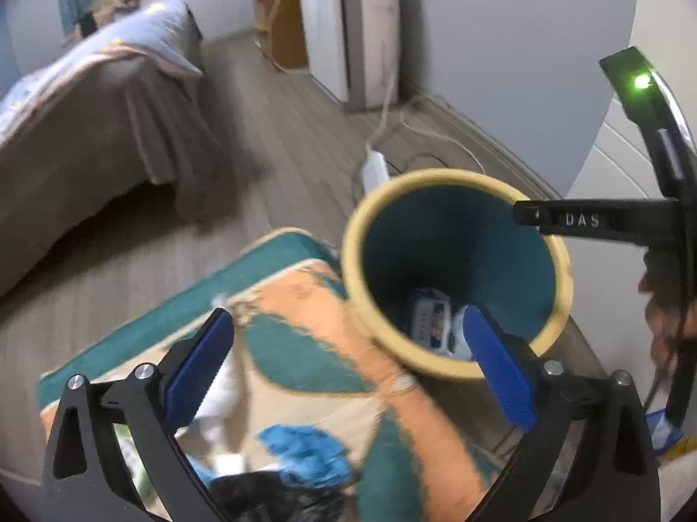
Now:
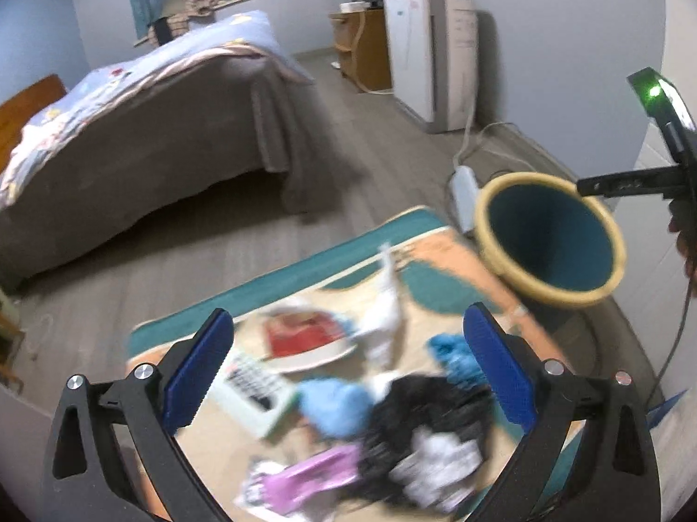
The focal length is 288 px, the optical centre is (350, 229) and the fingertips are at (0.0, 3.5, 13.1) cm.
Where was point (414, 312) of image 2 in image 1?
[257, 384]
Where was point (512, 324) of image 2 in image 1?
[383, 407]
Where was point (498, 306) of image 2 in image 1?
[368, 380]
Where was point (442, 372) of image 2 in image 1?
[280, 469]
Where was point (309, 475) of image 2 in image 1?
out of view
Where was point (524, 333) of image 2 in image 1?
[401, 418]
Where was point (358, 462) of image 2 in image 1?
out of view
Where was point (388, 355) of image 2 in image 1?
[223, 439]
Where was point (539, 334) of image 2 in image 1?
[424, 414]
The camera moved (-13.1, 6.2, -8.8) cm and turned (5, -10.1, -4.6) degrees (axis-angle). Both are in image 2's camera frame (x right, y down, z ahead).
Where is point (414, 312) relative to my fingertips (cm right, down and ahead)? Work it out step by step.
Same point in image 1: (257, 384)
Lens distortion: too large to triangulate
Depth ≈ 31.5 cm
Right of the camera ≈ 7.3 cm
Down from the camera ≈ 9.5 cm
Offset = (right, down, depth) - fingertips = (7.3, 9.5, 31.5) - (0.0, 3.5, 13.1) = (7.3, 6.0, 18.4) cm
Between the fingers? no
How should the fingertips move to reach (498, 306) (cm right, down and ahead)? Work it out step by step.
Same point in image 1: (368, 380)
Lens distortion: noticeable, but triangulation still works here
Corrected for the turn = (368, 380) rotated by (-5, 10.1, 4.6) degrees = (408, 421)
Parallax in y = 421 - 306 = 115 px
Pixels from centre = 421 - 229 = 192 px
Depth = (focal length · move down - pixels from centre · move ahead) / parallax = (288 · 6.2 - 192 · (-8.8)) / 115 = (1785.6 - (-1689.6)) / 115 = 3475.2 / 115 = 30.2 cm
Right of the camera ≈ 17.6 cm
Down from the camera ≈ 9.3 cm
Offset = (right, down, depth) - fingertips = (17.6, 9.3, 30.2) - (0.0, 3.5, 13.1) = (17.6, 5.8, 17.1) cm
Between the fingers? no
